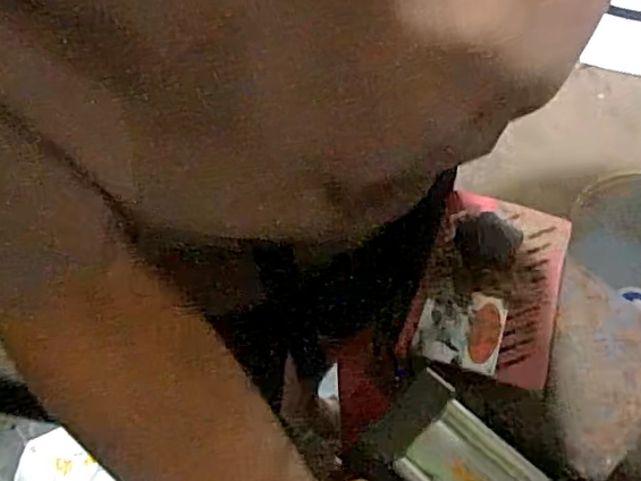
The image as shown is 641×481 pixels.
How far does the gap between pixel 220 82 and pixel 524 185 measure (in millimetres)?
1873

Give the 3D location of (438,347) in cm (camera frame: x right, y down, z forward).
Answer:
(10.6, 9.7, 58.9)

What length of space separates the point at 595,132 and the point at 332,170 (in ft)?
5.942

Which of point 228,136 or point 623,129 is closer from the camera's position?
point 228,136

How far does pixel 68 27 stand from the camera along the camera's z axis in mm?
251

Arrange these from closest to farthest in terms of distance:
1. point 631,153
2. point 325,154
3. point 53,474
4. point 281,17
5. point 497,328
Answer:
1. point 281,17
2. point 325,154
3. point 497,328
4. point 53,474
5. point 631,153

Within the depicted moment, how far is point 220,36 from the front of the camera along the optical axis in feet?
0.934

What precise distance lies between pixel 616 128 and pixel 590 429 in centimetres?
160.9

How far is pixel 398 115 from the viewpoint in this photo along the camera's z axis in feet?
1.216

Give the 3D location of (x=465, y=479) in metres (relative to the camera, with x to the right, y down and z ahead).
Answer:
(0.094, 0.154, 0.423)

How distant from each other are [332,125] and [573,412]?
14.86 inches

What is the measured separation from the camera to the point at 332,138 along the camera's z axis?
37.7cm

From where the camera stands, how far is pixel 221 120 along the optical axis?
0.328 m

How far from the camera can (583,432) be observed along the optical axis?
57.4cm

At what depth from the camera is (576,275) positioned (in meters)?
0.662

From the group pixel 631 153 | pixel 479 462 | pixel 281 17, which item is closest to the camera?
pixel 281 17

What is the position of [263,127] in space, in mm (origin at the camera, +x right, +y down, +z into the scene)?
(-31, -61, 349)

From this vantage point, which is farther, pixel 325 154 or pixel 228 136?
pixel 325 154

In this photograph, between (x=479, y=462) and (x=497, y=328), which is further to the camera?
(x=497, y=328)

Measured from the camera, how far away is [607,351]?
2.037 feet

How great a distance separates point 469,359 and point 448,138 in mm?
259

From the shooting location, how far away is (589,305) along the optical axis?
2.121 ft

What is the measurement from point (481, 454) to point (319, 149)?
0.748 ft
